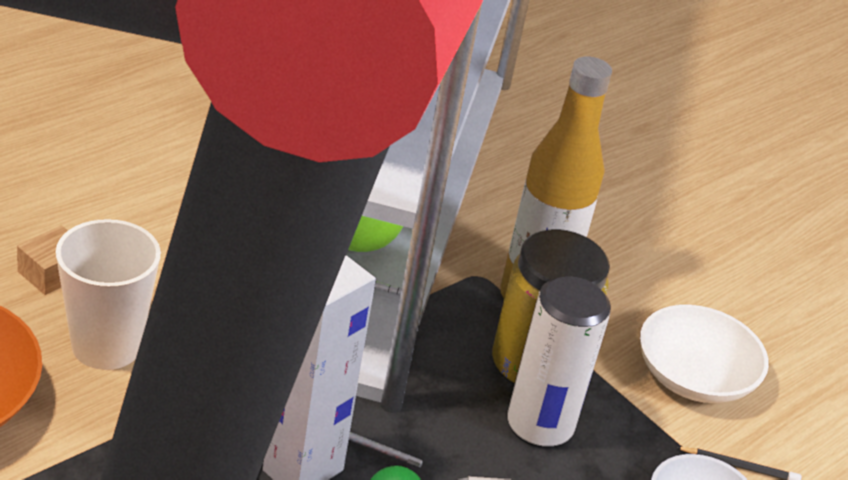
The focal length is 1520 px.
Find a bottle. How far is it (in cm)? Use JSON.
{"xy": [565, 163], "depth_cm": 119.3}
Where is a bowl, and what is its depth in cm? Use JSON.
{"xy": [703, 353], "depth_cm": 127.4}
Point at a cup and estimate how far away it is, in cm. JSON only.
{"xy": [107, 307], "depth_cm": 111.1}
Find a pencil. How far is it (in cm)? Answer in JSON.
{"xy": [744, 464], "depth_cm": 117.7}
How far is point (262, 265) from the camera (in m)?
0.657
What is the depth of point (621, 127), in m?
1.527
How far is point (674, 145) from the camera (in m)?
1.516
